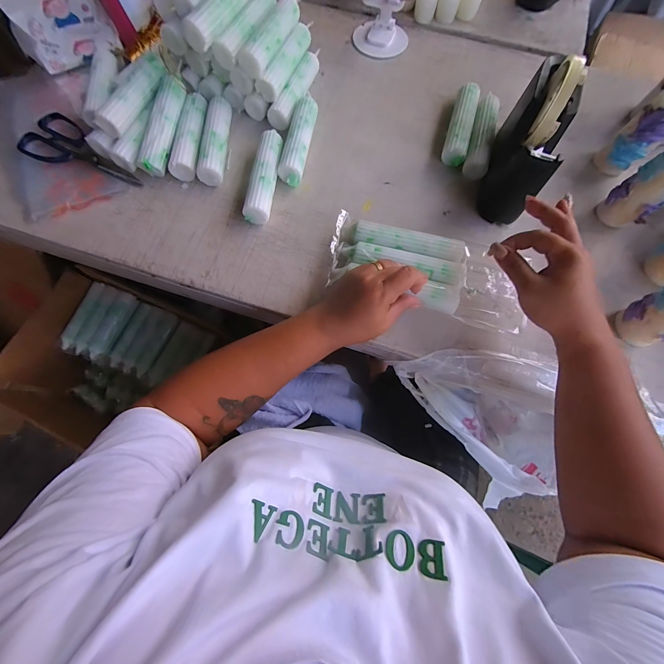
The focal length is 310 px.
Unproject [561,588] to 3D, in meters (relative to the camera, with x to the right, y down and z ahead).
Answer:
(0.167, 0.187, 0.223)

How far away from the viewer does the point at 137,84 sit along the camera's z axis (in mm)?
418

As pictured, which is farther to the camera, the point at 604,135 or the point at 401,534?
the point at 604,135

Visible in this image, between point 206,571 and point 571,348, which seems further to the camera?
point 571,348

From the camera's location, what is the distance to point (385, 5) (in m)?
0.47

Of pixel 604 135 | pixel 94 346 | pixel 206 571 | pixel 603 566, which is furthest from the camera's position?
pixel 94 346

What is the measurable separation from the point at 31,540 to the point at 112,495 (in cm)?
4.2

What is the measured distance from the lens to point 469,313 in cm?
38.2

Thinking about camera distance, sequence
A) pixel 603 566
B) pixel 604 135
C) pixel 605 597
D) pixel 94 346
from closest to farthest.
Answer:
pixel 605 597, pixel 603 566, pixel 604 135, pixel 94 346

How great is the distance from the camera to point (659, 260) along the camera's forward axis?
39.2 cm

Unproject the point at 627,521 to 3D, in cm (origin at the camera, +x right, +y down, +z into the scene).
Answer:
(25.2, 16.2, 26.0)

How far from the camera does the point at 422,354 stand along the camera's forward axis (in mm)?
370

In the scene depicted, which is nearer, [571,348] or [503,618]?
[503,618]

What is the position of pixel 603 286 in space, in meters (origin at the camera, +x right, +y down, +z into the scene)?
(0.355, -0.060, 0.399)

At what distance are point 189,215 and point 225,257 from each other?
0.09 m

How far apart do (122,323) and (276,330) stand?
1.731 feet

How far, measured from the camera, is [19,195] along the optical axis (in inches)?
16.54

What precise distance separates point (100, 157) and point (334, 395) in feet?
1.58

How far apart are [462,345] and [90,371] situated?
0.85 meters

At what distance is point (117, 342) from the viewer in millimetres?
674

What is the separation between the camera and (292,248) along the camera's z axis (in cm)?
40.8

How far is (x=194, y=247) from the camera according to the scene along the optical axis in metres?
0.40

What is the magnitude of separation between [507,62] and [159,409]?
742 millimetres
